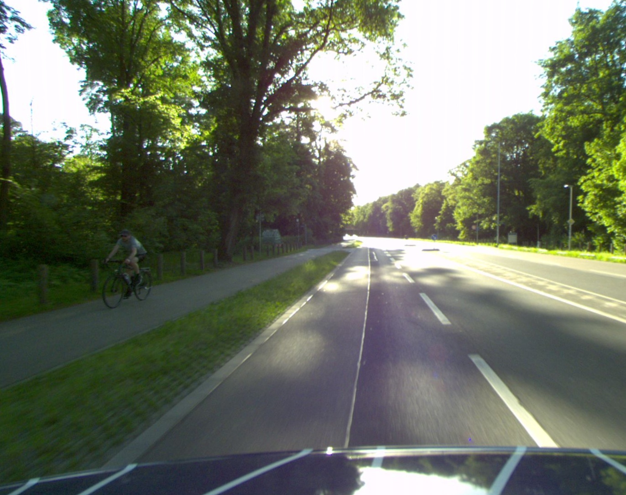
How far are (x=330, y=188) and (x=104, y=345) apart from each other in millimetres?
67224

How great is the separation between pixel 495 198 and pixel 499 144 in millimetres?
9372

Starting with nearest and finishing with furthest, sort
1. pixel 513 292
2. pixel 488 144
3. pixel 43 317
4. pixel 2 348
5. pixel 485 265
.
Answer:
pixel 2 348 → pixel 43 317 → pixel 513 292 → pixel 485 265 → pixel 488 144

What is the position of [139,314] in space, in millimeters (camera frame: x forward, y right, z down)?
(9602, -3567, 1408)

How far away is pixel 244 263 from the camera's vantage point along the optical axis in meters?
22.9

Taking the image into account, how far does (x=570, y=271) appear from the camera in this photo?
1564 centimetres

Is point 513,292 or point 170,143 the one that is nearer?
point 513,292

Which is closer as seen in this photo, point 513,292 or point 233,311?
point 233,311

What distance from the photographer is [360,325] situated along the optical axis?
7.84 metres

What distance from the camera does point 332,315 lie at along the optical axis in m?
9.01

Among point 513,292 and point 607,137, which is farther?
point 607,137

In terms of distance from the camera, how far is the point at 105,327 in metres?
8.44

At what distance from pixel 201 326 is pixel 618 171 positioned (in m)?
24.5

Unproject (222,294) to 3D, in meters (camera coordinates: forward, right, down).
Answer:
(12.46, -2.44, 1.33)

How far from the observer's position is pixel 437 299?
10150 mm

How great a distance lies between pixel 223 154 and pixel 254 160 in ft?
38.5

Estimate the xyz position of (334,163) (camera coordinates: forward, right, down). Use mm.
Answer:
(69888, 4105, -14041)

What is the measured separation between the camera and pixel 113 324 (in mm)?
8624

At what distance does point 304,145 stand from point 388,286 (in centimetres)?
5117

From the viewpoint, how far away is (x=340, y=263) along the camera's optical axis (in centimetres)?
2468

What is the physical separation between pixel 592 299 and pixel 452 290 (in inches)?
145

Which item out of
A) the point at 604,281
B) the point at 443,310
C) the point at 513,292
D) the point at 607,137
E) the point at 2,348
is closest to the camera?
the point at 2,348

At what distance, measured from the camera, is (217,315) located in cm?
881
